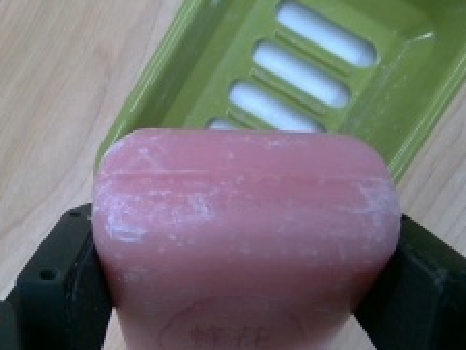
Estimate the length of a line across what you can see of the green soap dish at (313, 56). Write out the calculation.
Real size ≈ 10.5 cm
Edge pixels: (139, 79), (462, 79)
Size in the image = 462 − 139 = 323 px
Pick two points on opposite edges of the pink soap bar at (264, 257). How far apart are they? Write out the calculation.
Real size ≈ 5.1 cm
Edge pixels: (101, 254), (387, 260)
Size in the image = √((387 − 101)² + (260 − 254)²) = 286 px
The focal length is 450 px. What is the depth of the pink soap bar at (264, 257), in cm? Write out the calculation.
Depth = focal length × real size ÷ size in the image = 450 × 5.1 ÷ 286 = 8.0 cm
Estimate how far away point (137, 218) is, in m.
0.077
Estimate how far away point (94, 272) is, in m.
0.083
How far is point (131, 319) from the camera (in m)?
0.093
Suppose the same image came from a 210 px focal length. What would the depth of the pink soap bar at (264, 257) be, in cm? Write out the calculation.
Depth = focal length × real size ÷ size in the image = 210 × 5.1 ÷ 286 = 3.7 cm
